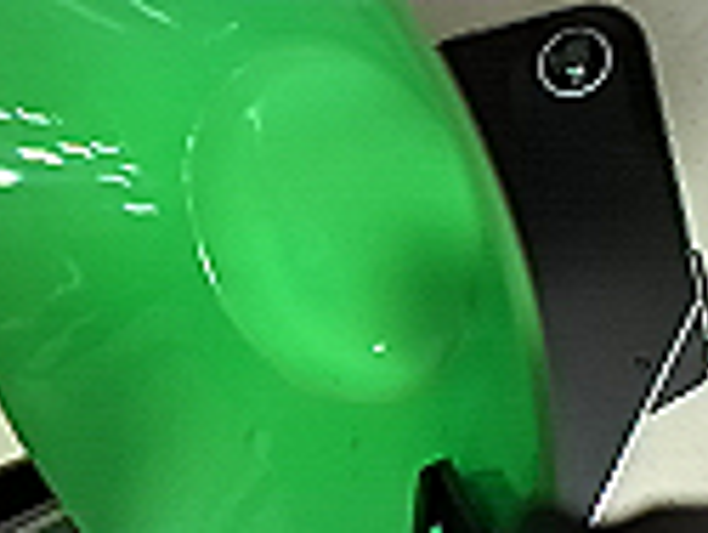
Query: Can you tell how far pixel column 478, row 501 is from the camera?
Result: 115 millimeters
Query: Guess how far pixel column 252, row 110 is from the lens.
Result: 183 millimeters
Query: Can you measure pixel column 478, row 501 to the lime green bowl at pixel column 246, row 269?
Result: 119 millimeters
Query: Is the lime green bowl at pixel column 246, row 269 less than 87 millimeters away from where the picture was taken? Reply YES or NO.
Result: NO
